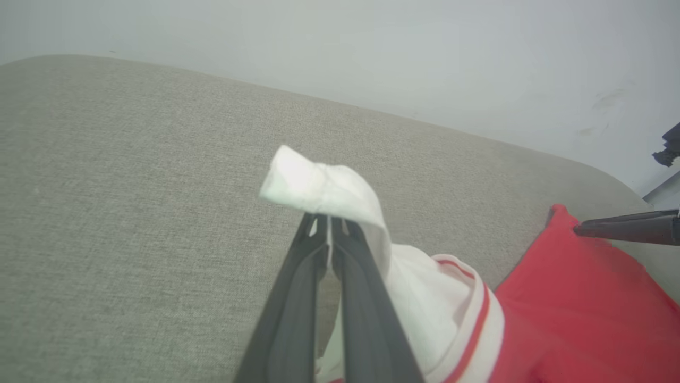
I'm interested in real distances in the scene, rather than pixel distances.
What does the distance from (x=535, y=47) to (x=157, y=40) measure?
0.749 meters

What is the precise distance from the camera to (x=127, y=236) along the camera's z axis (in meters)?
0.163

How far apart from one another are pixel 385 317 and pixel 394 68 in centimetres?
55.7

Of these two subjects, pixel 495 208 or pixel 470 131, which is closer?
pixel 495 208

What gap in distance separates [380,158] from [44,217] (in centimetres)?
28.0

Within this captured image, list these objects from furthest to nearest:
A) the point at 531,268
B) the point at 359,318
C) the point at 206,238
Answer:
the point at 531,268
the point at 206,238
the point at 359,318

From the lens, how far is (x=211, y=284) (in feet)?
0.515

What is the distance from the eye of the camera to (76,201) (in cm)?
17.0

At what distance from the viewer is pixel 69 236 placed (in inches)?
6.04

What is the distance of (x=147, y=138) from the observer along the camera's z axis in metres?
0.230

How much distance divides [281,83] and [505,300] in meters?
0.519

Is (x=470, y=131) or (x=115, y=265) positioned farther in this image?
(x=470, y=131)

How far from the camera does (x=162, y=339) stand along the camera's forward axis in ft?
0.436

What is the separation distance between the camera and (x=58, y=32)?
45.3cm

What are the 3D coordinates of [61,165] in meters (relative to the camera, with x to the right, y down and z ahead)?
(-0.209, -0.013, 0.188)

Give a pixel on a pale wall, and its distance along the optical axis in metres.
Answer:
[372,53], 0.516 metres

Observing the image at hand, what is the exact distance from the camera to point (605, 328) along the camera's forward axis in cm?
19.6

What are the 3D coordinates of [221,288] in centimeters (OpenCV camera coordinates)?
(-7.0, 6.4, 15.7)
